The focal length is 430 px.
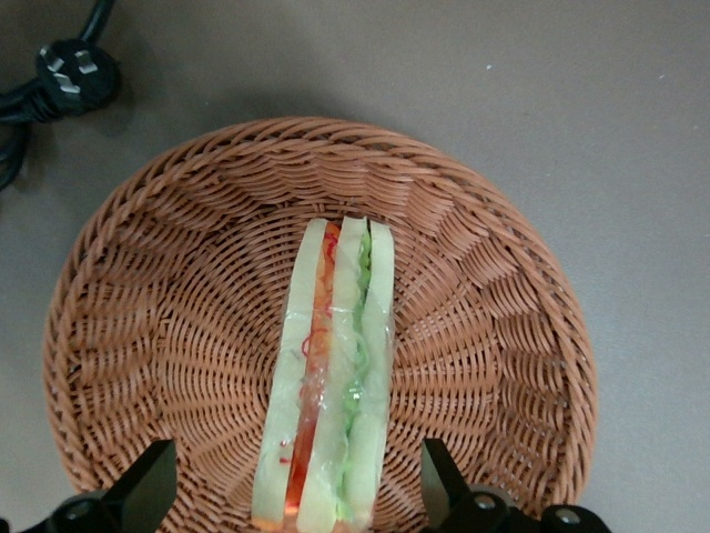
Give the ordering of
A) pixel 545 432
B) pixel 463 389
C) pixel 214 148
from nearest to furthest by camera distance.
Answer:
pixel 214 148, pixel 545 432, pixel 463 389

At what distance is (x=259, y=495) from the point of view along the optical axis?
0.658 ft

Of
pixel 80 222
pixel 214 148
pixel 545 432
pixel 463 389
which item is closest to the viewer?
pixel 214 148

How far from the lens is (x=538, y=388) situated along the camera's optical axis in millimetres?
236

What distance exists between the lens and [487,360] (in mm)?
251

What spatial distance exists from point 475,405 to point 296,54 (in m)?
0.233

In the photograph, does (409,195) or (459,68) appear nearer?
(409,195)

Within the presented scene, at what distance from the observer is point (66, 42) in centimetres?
23.6

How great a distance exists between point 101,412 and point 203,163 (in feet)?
0.489

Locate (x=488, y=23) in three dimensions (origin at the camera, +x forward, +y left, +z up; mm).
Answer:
(241, -74, 140)

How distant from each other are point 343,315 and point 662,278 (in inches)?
7.60

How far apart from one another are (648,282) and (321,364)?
0.200 metres

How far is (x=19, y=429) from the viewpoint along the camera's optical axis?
12.23 inches

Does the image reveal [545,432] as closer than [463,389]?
Yes

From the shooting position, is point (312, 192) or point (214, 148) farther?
point (312, 192)

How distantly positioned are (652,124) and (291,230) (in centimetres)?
21.3

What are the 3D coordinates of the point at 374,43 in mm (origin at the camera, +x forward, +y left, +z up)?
(248, -9, 132)

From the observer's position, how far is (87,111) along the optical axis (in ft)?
0.850

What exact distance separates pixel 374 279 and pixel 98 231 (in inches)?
5.52

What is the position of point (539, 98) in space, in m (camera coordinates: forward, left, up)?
(0.244, -0.104, 0.099)

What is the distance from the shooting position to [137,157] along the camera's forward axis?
0.886 ft

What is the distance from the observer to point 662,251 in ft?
0.822

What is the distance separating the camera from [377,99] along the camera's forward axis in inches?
9.95
